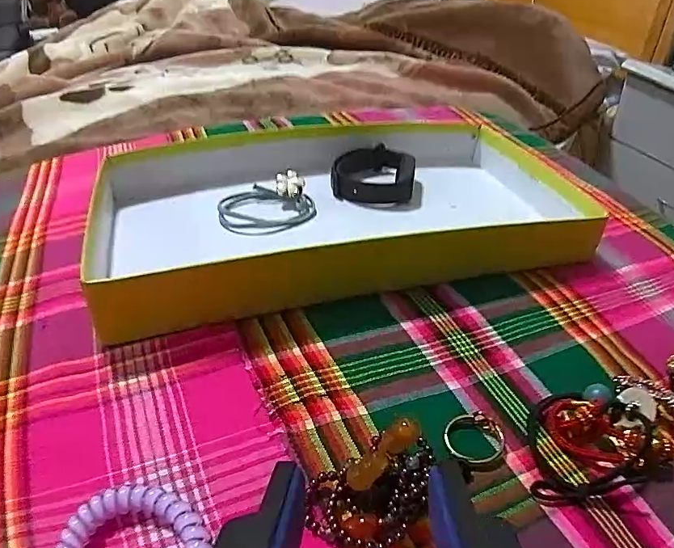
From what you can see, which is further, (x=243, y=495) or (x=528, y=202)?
(x=528, y=202)

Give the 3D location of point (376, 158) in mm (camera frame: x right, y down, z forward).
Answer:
(27, -83, 346)

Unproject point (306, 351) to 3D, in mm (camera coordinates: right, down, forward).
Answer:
(-13, 32, 204)

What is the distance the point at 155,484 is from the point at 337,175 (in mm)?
217

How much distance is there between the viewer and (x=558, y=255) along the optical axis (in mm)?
265

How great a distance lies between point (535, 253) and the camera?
0.256 meters

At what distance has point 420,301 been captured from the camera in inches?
9.25

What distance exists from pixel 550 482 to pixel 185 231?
22.7 cm

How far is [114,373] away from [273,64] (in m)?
0.853

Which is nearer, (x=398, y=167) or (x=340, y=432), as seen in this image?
(x=340, y=432)

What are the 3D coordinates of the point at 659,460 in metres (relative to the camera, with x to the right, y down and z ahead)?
(0.126, 0.069, 0.154)

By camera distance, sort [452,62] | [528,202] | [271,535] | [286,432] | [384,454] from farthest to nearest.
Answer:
1. [452,62]
2. [528,202]
3. [286,432]
4. [384,454]
5. [271,535]

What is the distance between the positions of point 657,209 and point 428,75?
0.508m

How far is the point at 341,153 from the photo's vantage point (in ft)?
1.150

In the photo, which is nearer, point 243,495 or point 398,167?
point 243,495

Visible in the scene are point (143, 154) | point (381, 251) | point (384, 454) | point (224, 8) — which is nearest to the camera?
point (384, 454)

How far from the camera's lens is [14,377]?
18.1 cm

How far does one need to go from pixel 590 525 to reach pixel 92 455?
17.9 centimetres

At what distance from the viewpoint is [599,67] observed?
90.5 cm

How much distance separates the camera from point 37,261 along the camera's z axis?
0.253 meters

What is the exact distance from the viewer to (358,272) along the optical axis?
0.225 meters

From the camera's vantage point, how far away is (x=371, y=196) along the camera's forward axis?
0.996 feet

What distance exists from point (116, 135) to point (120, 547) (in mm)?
569
